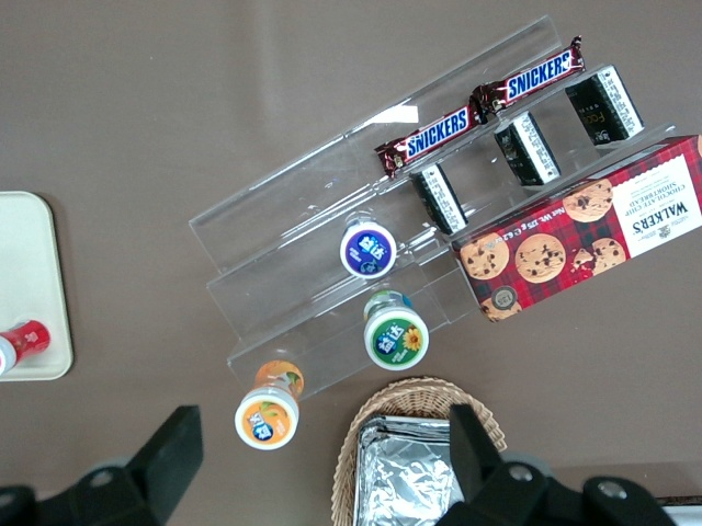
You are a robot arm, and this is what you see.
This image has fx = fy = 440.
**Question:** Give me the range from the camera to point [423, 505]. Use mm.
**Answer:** 567 mm from the camera.

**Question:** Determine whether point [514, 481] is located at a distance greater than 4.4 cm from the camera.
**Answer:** Yes.

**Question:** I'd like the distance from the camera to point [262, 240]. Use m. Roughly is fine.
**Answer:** About 0.57 m from the camera.

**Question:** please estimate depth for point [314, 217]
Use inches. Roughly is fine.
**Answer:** It's about 22 in away.

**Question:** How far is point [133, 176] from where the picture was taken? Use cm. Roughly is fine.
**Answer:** About 55 cm from the camera.

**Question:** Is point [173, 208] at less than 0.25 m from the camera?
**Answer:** No.

